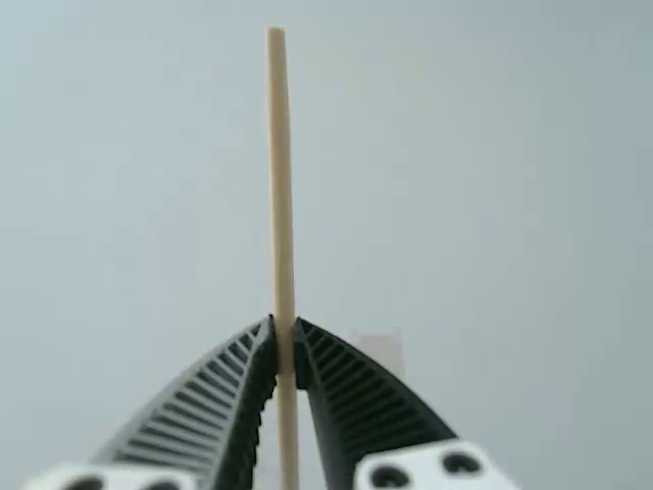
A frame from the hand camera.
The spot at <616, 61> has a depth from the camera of 0.490 metres.
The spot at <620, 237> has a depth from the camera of 0.470 metres.
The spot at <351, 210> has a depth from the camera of 0.473 metres.
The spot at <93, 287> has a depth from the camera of 0.463 metres.
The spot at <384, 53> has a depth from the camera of 0.490 metres.
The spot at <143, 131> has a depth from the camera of 0.479 metres.
